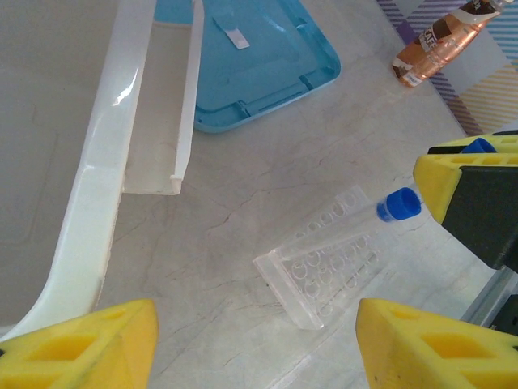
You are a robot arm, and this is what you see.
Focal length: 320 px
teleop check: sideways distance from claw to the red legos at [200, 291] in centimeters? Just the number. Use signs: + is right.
red legos not visible
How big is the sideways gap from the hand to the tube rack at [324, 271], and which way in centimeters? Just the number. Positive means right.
+7.0
